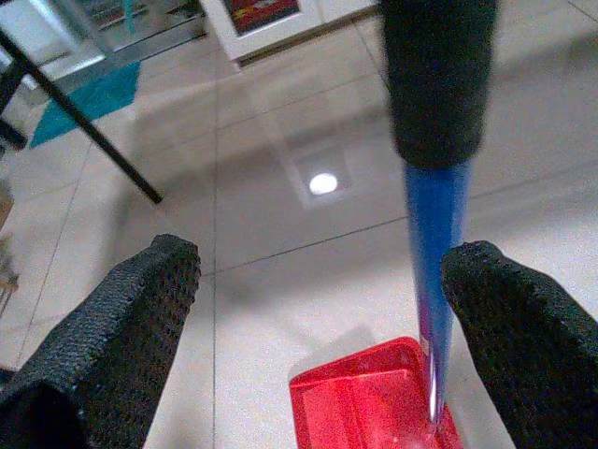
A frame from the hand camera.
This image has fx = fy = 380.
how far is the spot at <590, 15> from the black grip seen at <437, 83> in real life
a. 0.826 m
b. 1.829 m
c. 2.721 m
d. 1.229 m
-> d. 1.229 m
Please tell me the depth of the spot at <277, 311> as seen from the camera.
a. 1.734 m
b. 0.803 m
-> b. 0.803 m
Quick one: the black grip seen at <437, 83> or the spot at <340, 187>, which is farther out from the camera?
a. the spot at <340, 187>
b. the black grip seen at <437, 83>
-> a. the spot at <340, 187>
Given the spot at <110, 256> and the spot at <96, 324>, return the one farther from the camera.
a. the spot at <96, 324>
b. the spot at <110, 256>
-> b. the spot at <110, 256>
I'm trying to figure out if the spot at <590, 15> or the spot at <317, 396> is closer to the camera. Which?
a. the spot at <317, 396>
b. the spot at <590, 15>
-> a. the spot at <317, 396>
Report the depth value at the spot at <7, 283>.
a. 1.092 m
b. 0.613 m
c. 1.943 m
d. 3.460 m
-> a. 1.092 m
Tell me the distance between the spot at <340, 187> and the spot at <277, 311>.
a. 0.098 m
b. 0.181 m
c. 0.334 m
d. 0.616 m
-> c. 0.334 m
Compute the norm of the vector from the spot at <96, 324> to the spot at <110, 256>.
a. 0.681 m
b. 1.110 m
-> b. 1.110 m
